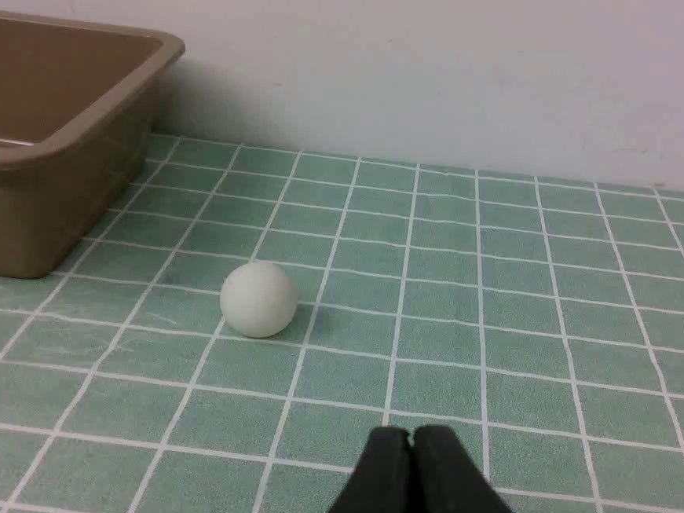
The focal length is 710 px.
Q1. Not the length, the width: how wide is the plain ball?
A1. The plain ball: about 1.6 in.

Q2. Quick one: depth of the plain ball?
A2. That's 14.3 in.

